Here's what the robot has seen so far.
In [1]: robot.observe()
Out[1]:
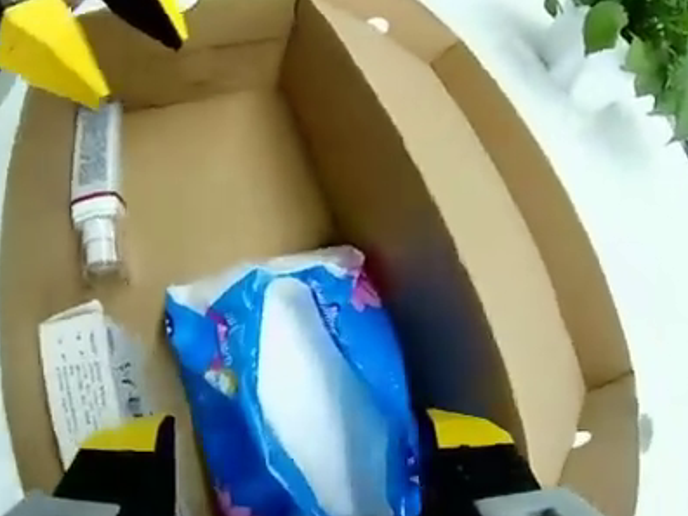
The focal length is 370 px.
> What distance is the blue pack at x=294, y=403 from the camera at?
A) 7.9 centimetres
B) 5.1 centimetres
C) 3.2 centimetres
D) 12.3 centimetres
D) 12.3 centimetres
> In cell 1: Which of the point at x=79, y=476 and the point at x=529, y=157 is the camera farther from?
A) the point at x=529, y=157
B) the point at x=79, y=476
A) the point at x=529, y=157
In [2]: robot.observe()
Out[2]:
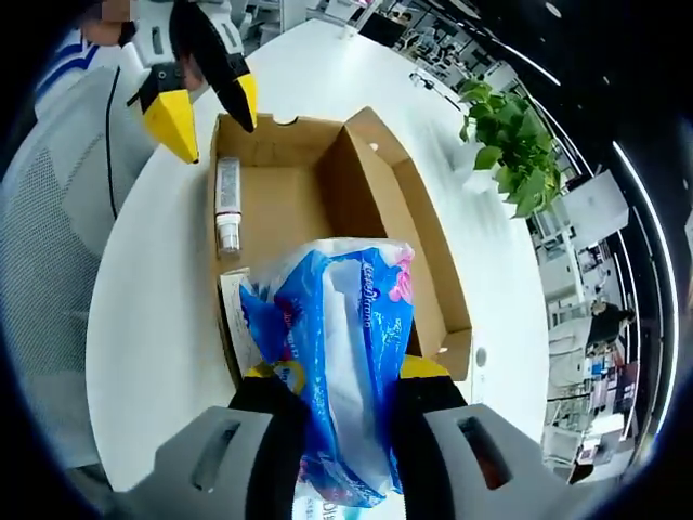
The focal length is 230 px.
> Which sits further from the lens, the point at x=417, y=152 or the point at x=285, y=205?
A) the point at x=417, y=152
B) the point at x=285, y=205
A) the point at x=417, y=152
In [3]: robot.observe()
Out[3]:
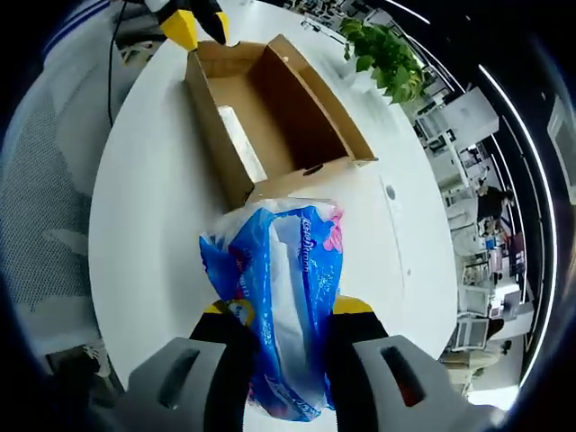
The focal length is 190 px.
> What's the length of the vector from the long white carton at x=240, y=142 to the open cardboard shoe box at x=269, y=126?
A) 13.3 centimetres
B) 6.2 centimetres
A) 13.3 centimetres
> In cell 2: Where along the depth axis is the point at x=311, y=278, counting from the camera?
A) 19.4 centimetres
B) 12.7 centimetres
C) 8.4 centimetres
C) 8.4 centimetres
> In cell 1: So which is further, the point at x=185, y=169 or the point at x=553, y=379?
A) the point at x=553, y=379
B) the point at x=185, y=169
B) the point at x=185, y=169
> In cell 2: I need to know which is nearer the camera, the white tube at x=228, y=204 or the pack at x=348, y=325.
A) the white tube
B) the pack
B) the pack
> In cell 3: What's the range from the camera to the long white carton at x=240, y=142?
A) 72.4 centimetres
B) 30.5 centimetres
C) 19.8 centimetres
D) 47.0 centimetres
C) 19.8 centimetres
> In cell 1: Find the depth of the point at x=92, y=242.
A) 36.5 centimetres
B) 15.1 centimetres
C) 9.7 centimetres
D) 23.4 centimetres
B) 15.1 centimetres
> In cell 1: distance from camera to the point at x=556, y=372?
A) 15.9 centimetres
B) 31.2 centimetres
A) 15.9 centimetres
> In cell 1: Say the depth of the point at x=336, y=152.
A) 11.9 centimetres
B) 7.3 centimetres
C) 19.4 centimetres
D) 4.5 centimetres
C) 19.4 centimetres
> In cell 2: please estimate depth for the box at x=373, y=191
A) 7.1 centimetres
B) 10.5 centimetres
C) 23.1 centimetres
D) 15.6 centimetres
C) 23.1 centimetres
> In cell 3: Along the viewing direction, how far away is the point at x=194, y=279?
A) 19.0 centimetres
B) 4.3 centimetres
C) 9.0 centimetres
A) 19.0 centimetres
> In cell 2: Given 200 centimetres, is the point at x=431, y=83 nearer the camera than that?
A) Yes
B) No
A) Yes
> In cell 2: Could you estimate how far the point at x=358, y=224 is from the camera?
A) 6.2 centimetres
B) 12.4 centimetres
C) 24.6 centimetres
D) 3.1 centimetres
C) 24.6 centimetres
